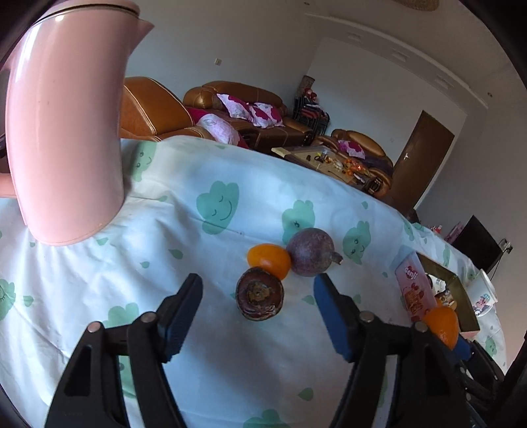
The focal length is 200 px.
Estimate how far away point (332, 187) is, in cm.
25.5
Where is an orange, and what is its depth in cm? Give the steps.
Location: (271, 257)
Edges: (249, 249), (290, 268)
Apparent size = sqrt((290 - 249)^2 + (268 - 249)^2) = 45 px
True size: about 4.0 cm
Distance from the camera = focal length * true size / apparent size = 200 * 4.0 / 45 = 17.8 cm
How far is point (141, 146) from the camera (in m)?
0.21
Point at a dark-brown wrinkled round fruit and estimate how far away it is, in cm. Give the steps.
Location: (259, 290)
Edges: (235, 294), (283, 294)
Apparent size = 283 - 235 = 48 px
True size: about 3.6 cm
Distance from the camera = focal length * true size / apparent size = 200 * 3.6 / 48 = 15.0 cm
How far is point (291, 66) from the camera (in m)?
3.01
